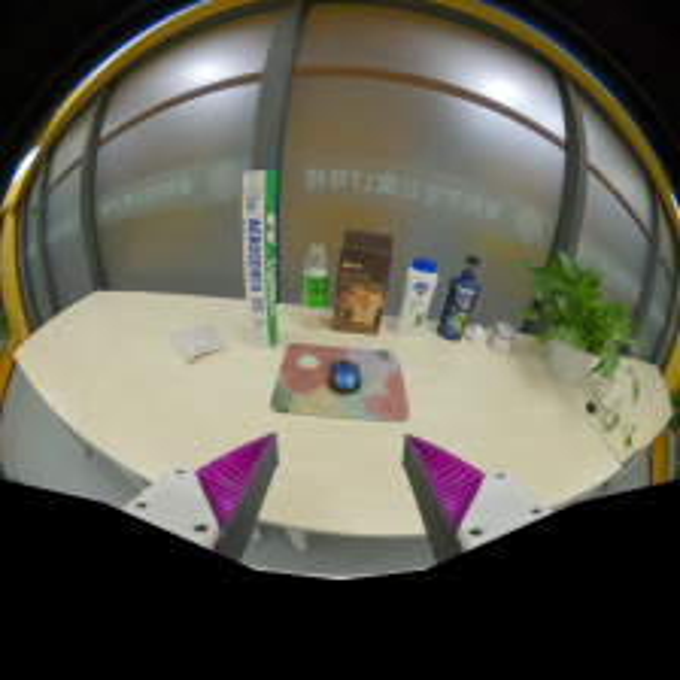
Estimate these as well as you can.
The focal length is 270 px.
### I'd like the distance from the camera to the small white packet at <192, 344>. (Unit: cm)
53.9 cm

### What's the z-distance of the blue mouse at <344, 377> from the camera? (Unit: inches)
19.4 in

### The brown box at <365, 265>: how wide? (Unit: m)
0.111 m

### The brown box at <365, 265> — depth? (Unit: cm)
57.4 cm

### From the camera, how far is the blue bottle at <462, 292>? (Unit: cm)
60.9 cm

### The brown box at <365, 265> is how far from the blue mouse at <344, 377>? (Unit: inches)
10.0 in

